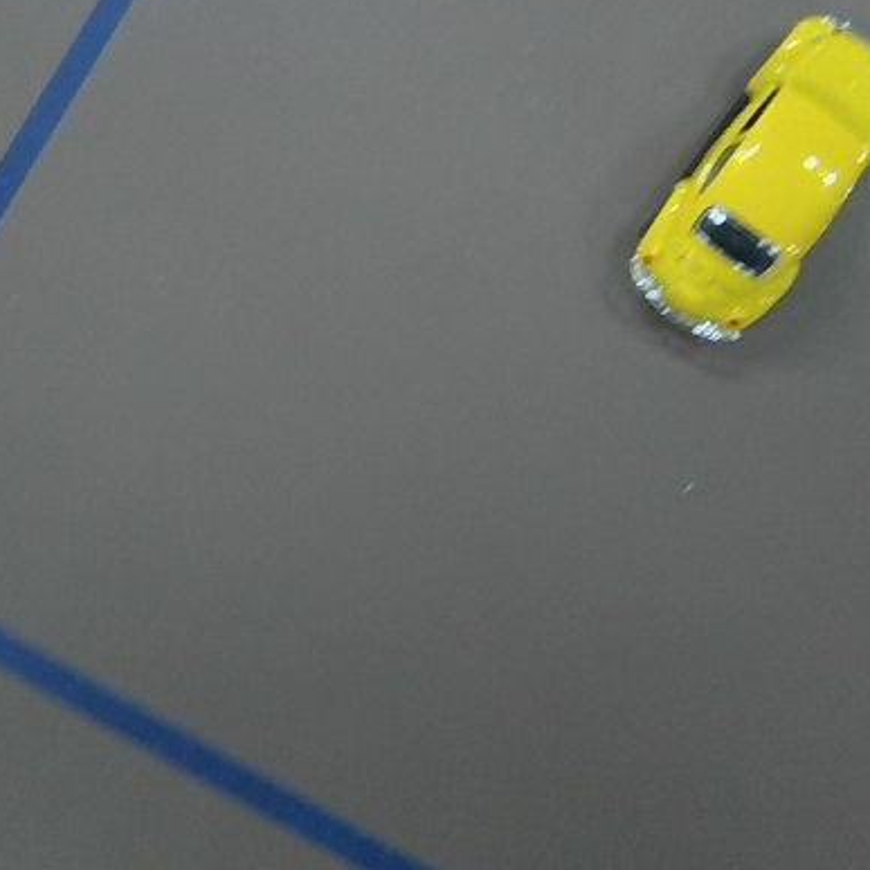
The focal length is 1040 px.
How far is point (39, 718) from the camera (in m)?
0.310
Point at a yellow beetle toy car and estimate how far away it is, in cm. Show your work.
Position in the image: (826, 104)
Endpoints: (711, 137), (828, 221)
Apparent span = √((828 - 711)² + (221 - 137)²) = 144 px
Real span ≈ 4.2 cm
Distance from the camera = focal length × real span / apparent span = 1040 × 4.2 / 144 = 30.3 cm
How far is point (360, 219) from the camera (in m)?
0.330
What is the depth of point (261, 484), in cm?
31.9
